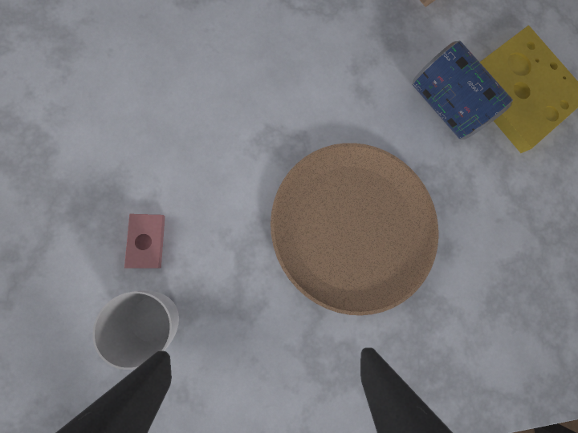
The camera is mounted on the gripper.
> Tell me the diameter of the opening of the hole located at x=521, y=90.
2.8 centimeters
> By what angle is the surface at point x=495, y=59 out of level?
0°
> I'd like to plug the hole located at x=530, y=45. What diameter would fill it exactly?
1.5 centimeters
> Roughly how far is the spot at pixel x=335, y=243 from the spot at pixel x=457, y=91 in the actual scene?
24.8 centimeters
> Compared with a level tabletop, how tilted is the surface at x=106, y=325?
87°
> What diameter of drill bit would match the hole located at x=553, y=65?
1.3 centimeters
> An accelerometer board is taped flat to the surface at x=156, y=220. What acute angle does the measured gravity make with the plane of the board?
90°
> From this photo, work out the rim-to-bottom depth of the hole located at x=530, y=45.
0.5 centimeters
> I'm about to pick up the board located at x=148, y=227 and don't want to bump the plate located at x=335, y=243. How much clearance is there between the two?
12.9 centimeters
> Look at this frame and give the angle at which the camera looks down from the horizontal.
78°
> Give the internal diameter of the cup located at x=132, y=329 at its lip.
6.7 centimeters
